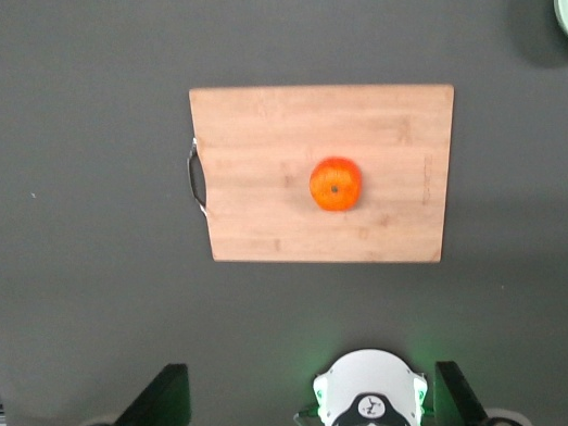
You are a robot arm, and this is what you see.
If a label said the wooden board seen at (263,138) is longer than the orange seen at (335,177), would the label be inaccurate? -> no
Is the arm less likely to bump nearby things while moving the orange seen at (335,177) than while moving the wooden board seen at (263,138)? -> yes
